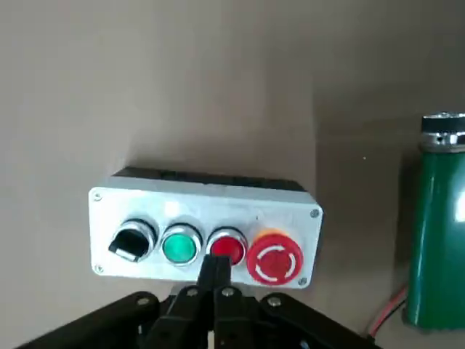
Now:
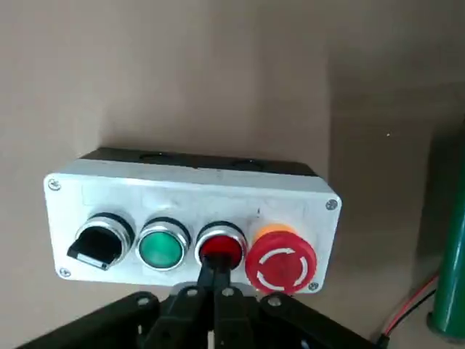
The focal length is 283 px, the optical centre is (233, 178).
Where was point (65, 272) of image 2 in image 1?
[99, 268]
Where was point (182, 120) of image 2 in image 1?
[195, 145]
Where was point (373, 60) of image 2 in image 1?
[349, 98]
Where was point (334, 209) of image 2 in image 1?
[317, 217]
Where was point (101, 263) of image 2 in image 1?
[134, 257]
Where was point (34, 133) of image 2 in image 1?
[73, 155]
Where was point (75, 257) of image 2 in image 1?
[115, 251]
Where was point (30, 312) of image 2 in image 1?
[56, 310]
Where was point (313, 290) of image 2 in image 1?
[302, 285]
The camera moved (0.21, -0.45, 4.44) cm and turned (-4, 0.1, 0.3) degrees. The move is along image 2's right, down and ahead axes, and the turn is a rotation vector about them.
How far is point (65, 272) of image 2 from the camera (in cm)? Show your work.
In image 1: (99, 268)
Lens distortion: small
Corrected for the turn = (99, 268) rotated by (4, -0.1, -0.3) degrees = (101, 247)
Parallax in x = 101 - 65 = 36 px
Pixels from centre = 101 - 233 = -132 px
Depth = (focal length * move right - pixels from centre * move ahead) / parallax = (283 * 0.21 - (-132) * 4.44) / 36 = (59.43 - (-586.08)) / 36 = 645.51 / 36 = 17.9 cm
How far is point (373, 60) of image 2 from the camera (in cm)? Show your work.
In image 1: (349, 98)
Lens distortion: small
Corrected for the turn = (349, 98) rotated by (4, -0.1, -0.3) degrees = (351, 76)
Parallax in x = 351 - 373 = -22 px
Pixels from centre = 351 - 233 = 118 px
Depth = (focal length * move right - pixels from centre * move ahead) / parallax = (283 * 0.21 - 118 * 4.44) / (-22) = (59.43 - 523.92) / (-22) = -464.49 / (-22) = 21.1 cm
